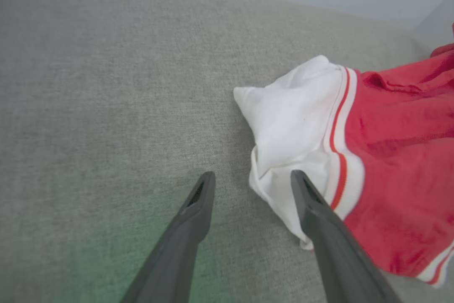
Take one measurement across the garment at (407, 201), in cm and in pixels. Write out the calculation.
Physical span: about 17.5 cm
Opposite edges: (375, 72), (428, 282)
Apparent span = sqrt((428 - 375)^2 + (282 - 72)^2) = 217 px
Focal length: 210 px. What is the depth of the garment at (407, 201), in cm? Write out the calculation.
Distance from the camera = focal length * physical span / apparent span = 210 * 17.5 / 217 = 16.9 cm
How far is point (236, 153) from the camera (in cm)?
13.6
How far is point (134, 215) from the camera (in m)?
0.11
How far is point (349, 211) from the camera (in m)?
0.12
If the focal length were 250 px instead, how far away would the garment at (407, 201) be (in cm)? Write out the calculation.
Distance from the camera = focal length * physical span / apparent span = 250 * 17.5 / 217 = 20.2 cm
